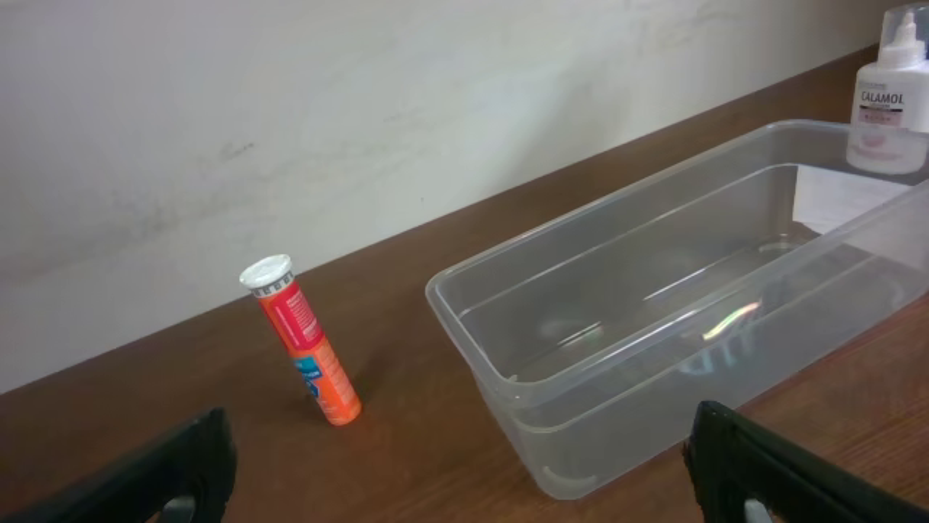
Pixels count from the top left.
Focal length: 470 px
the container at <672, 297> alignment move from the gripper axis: 166 mm to the right and 118 mm down.
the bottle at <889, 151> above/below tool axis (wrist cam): 2 mm up.
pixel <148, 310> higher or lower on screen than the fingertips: Higher.
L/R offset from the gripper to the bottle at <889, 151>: 280 mm to the right.
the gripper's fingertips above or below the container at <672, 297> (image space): Below.
